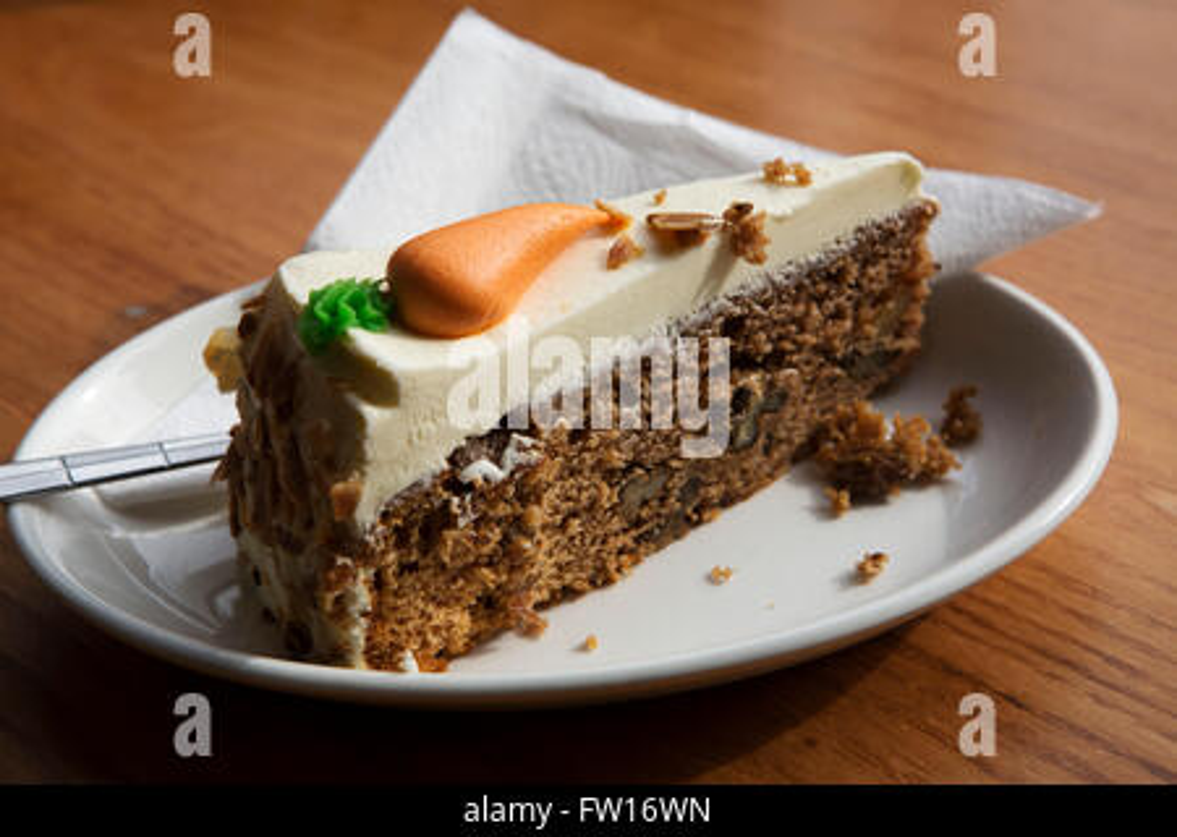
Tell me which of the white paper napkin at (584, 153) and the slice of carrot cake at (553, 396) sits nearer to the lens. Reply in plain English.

Closer: the slice of carrot cake

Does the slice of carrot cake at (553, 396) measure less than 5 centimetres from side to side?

no

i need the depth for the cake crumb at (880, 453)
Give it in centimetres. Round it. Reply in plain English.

It's roughly 34 centimetres from the lens.

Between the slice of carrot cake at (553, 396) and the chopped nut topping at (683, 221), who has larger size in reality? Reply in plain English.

the slice of carrot cake

